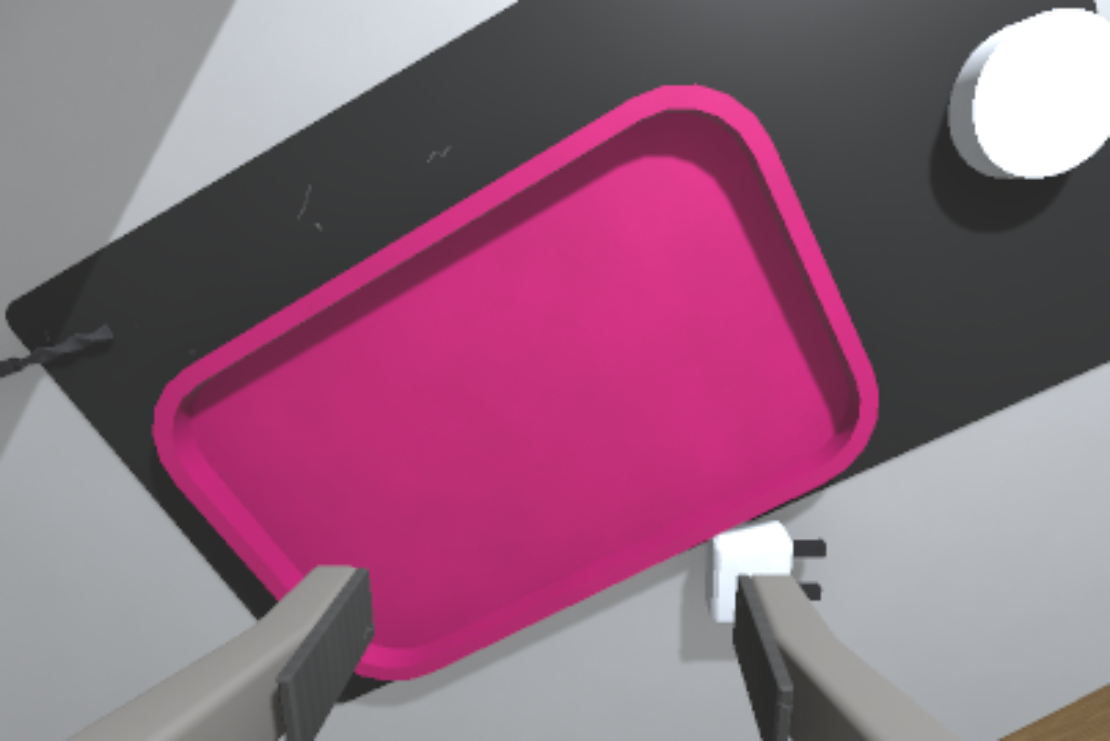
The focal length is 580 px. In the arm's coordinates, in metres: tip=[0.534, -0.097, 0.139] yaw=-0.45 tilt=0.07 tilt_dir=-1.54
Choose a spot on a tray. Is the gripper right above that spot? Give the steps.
Tray: pixel (535, 387)
Spot straight below the gripper: (573, 388)
Gap right in the picture ≈ -0.015 m
Gap up in the picture ≈ 0.001 m
Picture right, in the arm's axes = (cos(yaw), sin(yaw)) = (cos(-0.45), sin(-0.45)) = (0.900, -0.435)
Picture up, in the arm's axes = (-sin(yaw), cos(yaw)) = (0.435, 0.900)
Move = gap right · picture right + gap up · picture up = -0.015 · (0.900, -0.435) + 0.001 · (0.435, 0.900) = (-0.013, 0.007) m
New position = tip + move = (0.534, -0.097) + (-0.013, 0.007) = (0.521, -0.090) m
Distance to move = √((-0.013)² + 0.007²) = 0.015 m
Lined up (within 0.02 m)? 0.015 < 0.02, so yes
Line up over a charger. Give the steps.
Charger: pixel (750, 557)
Spot straight below the gripper: (573, 388)
Gap right in the picture ≈ 0.072 m
Gap up in the picture ≈ -0.067 m
Picture right, in the arm's axes = (cos(yaw), sin(yaw)) = (cos(-0.45), sin(-0.45)) = (0.900, -0.435)
Picture up, in the arm's axes = (-sin(yaw), cos(yaw)) = (0.435, 0.900)
Move = gap right · picture right + gap up · picture up = 0.072 · (0.900, -0.435) + (-0.067) · (0.435, 0.900) = (0.036, -0.092) m
New position = tip + move = (0.534, -0.097) + (0.036, -0.092) = (0.570, -0.189) m
Distance to move = √(0.036² + (-0.092)²) = 0.099 m
Already lined up (within 0.02 m)? 0.099 ≥ 0.02, so no
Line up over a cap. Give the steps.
Cap: pixel (1039, 95)
Spot straight below the gripper: (573, 388)
Gap right in the picture ≈ 0.157 m
Gap up in the picture ≈ 0.108 m
Picture right, in the arm's axes = (cos(yaw), sin(yaw)) = (cos(-0.45), sin(-0.45)) = (0.900, -0.435)
Picture up, in the arm's axes = (-sin(yaw), cos(yaw)) = (0.435, 0.900)
Move = gap right · picture right + gap up · picture up = 0.157 · (0.900, -0.435) + 0.108 · (0.435, 0.900) = (0.188, 0.029) m
New position = tip + move = (0.534, -0.097) + (0.188, 0.029) = (0.722, -0.068) m
Distance to move = √(0.188² + 0.029²) = 0.190 m
Already lined up (within 0.02 m)? 0.190 ≥ 0.02, so no
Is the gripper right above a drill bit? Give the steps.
Drill bit: pixel (17, 364)
Spot straight below the gripper: (573, 388)
Gap right in the picture ≈ -0.215 m
Gap up in the picture ≈ 0.010 m
Picture right, in the arm's axes = (cos(yaw), sin(yaw)) = (cos(-0.45), sin(-0.45)) = (0.900, -0.435)
Picture up, in the arm's axes = (-sin(yaw), cos(yaw)) = (0.435, 0.900)
Move = gap right · picture right + gap up · picture up = -0.215 · (0.900, -0.435) + 0.010 · (0.435, 0.900) = (-0.189, 0.103) m
New position = tip + move = (0.534, -0.097) + (-0.189, 0.103) = (0.345, 0.006) m
Distance to move = √((-0.189)² + 0.103²) = 0.215 m
Lined up (within 0.02 m)? 0.215 ≥ 0.02, so no
